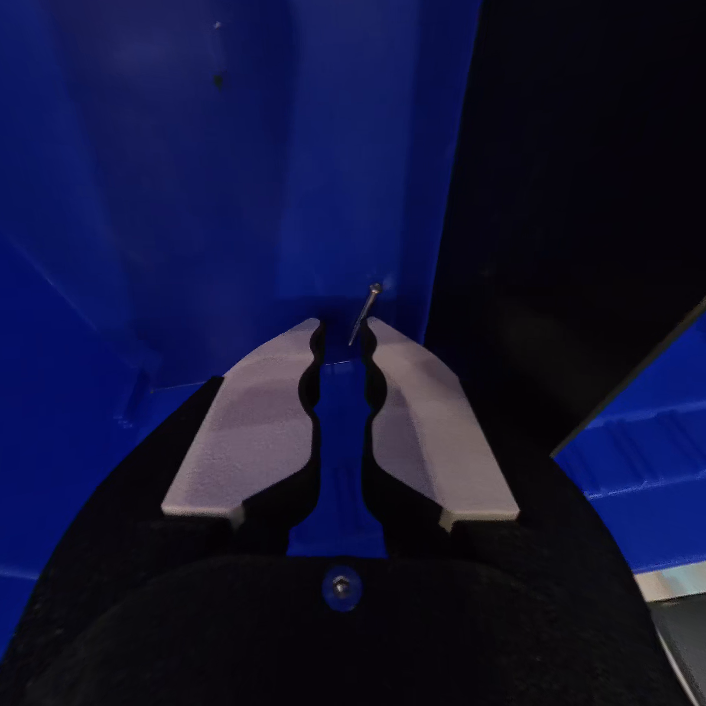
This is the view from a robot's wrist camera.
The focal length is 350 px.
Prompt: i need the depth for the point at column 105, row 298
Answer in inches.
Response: 4.7 inches

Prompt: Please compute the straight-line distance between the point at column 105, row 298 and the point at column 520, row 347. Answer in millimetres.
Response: 132 millimetres

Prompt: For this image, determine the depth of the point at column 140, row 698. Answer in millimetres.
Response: 40 millimetres

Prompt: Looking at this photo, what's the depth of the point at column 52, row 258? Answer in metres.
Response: 0.104 metres

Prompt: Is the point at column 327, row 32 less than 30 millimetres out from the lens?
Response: no

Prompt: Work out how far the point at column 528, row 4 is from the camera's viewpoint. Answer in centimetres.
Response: 6.1 centimetres

